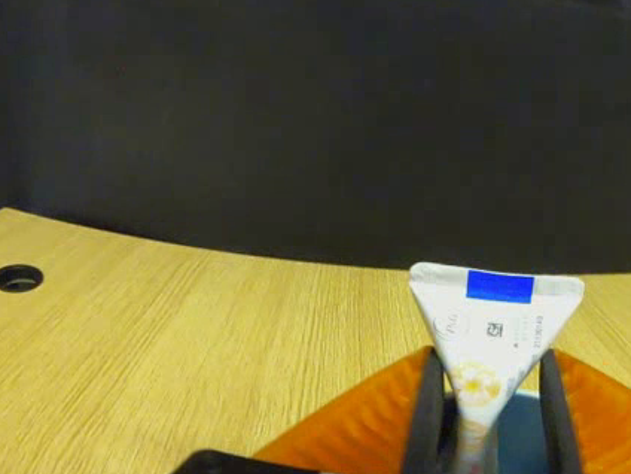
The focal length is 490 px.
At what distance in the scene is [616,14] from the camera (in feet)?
1.003

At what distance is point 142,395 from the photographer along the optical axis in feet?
0.991

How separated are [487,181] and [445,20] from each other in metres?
0.171

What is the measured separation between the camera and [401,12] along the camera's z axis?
350 millimetres

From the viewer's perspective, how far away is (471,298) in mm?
148

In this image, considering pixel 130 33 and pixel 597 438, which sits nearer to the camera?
pixel 597 438

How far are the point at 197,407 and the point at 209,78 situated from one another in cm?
30.8

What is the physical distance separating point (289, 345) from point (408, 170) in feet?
0.667

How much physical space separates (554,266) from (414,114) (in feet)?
0.774

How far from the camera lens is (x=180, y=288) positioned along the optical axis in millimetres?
443

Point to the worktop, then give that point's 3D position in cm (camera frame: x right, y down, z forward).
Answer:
[155, 362], at (-12.7, 10.9, 33.8)

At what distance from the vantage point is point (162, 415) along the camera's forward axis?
11.36 inches

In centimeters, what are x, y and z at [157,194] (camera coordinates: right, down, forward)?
(-17.0, -4.2, 48.6)

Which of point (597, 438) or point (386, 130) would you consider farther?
point (386, 130)

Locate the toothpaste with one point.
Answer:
(488, 346)

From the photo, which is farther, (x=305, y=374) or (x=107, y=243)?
(x=107, y=243)

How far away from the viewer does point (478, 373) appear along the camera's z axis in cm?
13.6

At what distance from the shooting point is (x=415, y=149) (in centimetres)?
40.9

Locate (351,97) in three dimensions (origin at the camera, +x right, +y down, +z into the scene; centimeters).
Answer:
(2.8, -13.5, 39.6)
